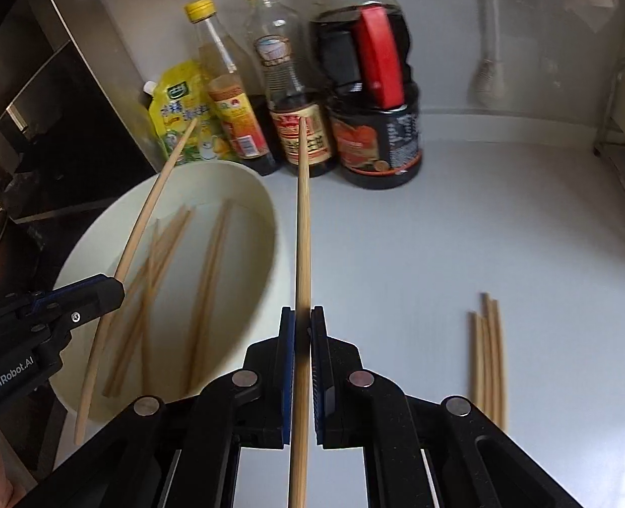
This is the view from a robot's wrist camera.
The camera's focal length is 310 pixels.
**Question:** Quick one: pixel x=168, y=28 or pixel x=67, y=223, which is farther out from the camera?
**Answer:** Pixel x=67, y=223

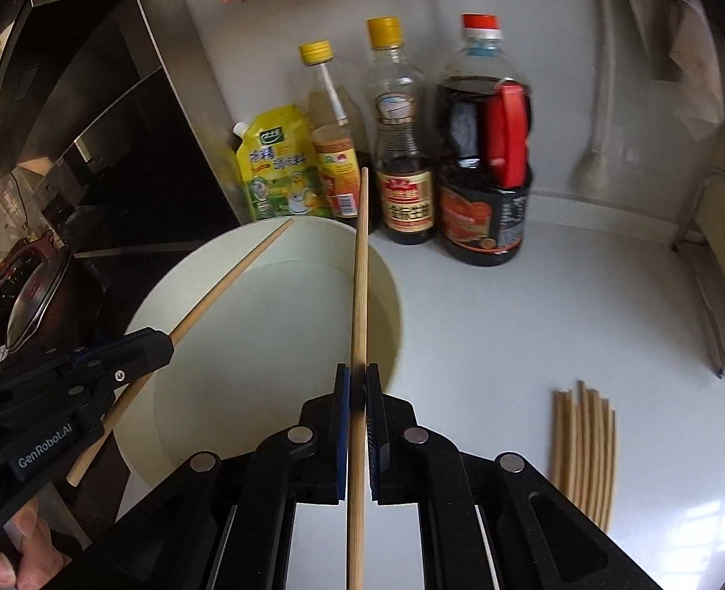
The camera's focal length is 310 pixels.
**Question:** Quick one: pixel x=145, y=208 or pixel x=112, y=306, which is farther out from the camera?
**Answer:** Pixel x=145, y=208

